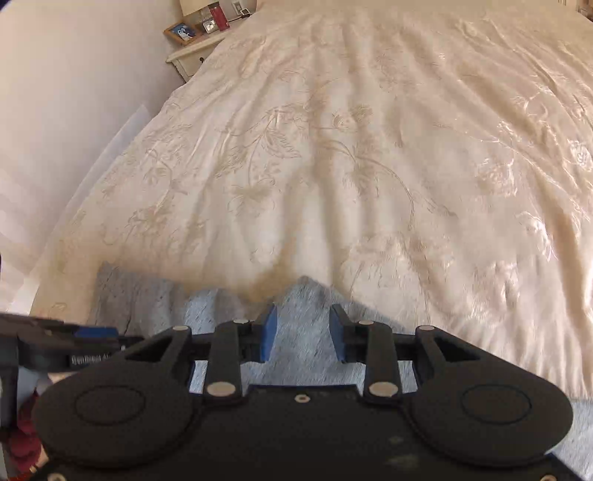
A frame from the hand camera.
Estimate the distance from the camera to the surface at x=162, y=137. Roughly 44.9 cm
Estimate the distance from the camera to the surface at x=471, y=295. Roughly 18.9 cm
Estimate the distance from the camera to the surface at x=282, y=309. Roughly 21.3 cm
Estimate the distance from the camera to the surface at x=301, y=233. Roughly 26.1 cm
